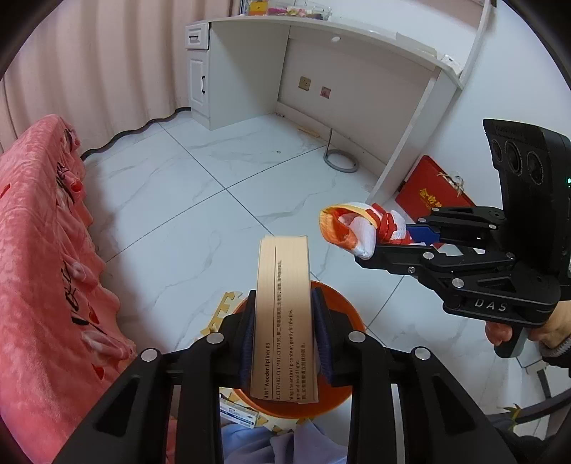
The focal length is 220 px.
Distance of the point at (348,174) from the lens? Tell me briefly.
That's 1107 millimetres.

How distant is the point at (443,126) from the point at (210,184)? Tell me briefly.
About 1123 millimetres.

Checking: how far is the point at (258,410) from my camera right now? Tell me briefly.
Close to 233 millimetres.

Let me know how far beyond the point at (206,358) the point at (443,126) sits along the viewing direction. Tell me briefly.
by 637 millimetres

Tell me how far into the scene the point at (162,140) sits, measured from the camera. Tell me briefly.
Close to 1083 millimetres.

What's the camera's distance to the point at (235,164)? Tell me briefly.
Depth: 1020 millimetres.

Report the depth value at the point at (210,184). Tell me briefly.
I'd estimate 923 millimetres.

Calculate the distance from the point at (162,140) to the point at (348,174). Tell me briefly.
1118 millimetres or so.

